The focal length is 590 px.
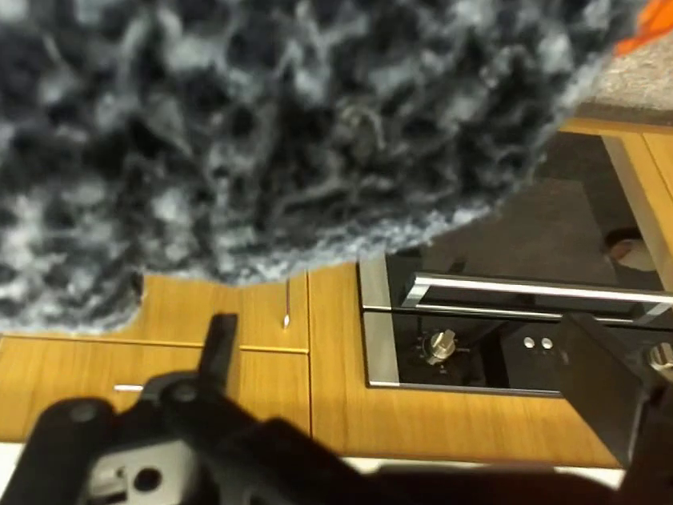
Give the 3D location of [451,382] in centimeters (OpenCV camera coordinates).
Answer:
(16.5, 18.9, 87.2)

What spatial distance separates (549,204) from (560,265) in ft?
0.449

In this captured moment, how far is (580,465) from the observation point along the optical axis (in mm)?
843

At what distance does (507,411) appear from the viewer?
86.8cm

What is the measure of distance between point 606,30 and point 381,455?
2.477 feet

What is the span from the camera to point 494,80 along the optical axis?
0.350 ft

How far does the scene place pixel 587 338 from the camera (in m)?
0.147

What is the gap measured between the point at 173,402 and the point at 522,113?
0.085m

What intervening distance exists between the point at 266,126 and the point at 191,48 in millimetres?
18

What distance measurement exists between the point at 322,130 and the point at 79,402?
0.066 metres

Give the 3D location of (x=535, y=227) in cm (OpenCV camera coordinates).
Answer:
(33.7, -4.2, 104.0)

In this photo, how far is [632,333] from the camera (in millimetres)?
961

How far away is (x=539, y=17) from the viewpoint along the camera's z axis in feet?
0.331

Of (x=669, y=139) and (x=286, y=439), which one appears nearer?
(x=286, y=439)

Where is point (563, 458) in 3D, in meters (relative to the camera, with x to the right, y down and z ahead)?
(0.312, 0.285, 0.844)

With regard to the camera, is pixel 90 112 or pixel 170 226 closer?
pixel 90 112

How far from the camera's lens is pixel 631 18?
0.106 metres

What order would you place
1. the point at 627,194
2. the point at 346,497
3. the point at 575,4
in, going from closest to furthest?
the point at 346,497 → the point at 575,4 → the point at 627,194

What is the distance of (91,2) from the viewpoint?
78 millimetres

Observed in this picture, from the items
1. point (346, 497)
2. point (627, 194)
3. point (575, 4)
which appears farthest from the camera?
point (627, 194)

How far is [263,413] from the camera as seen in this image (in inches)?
31.19

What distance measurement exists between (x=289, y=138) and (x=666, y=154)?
1.322 m

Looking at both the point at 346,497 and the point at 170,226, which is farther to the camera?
the point at 170,226
